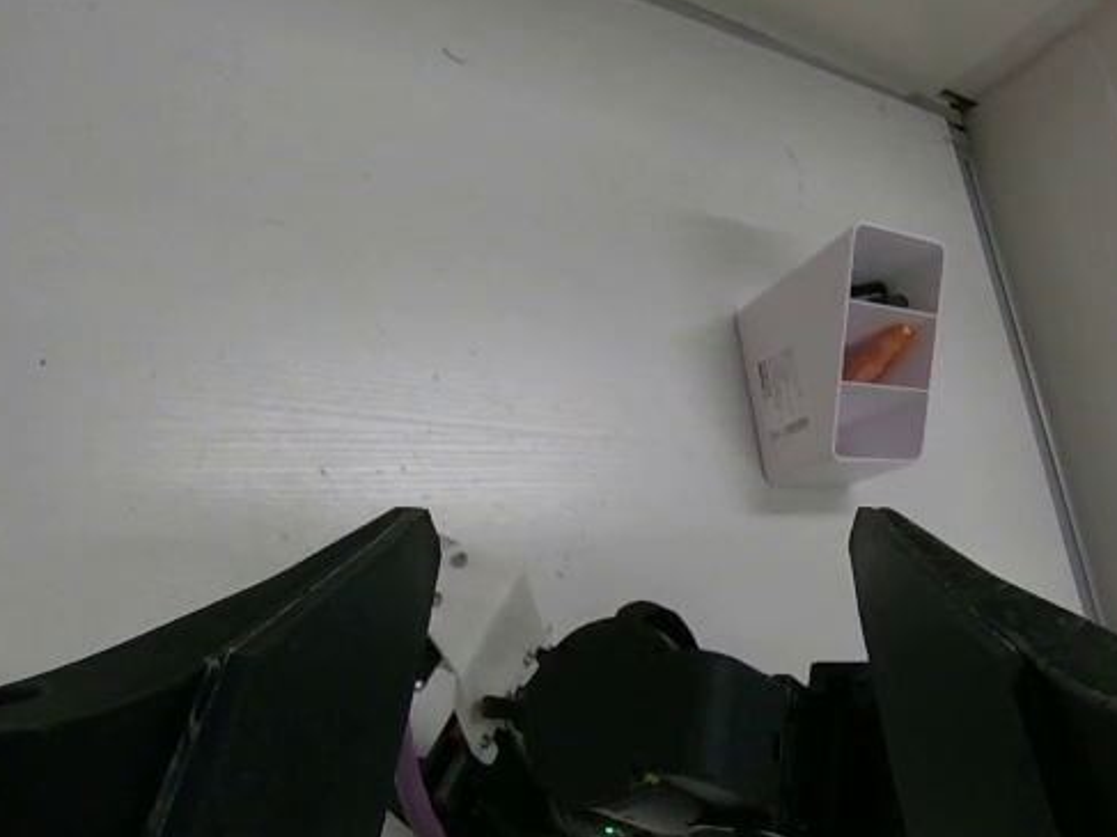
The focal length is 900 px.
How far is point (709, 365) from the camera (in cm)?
66.1
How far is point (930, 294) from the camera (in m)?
0.650
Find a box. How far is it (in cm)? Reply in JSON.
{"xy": [831, 432], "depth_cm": 59.5}
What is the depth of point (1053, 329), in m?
0.943
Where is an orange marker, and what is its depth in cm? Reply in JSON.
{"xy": [870, 358], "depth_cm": 66.6}
